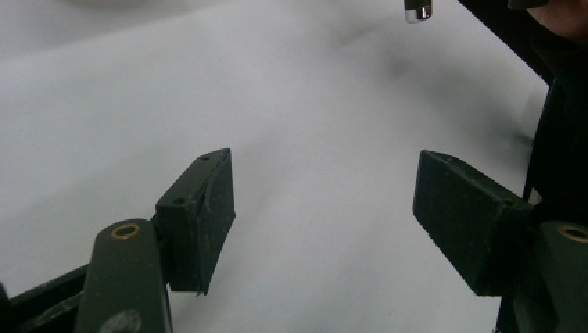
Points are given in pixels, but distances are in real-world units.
1. distance from pixel 530,262 to pixel 427,293?
about 0.132 metres
2. I want to know how far pixel 419,24 is from the camera.
about 0.344 metres
3. pixel 427,293 further than 0.4 metres from cam
Yes or no?
no
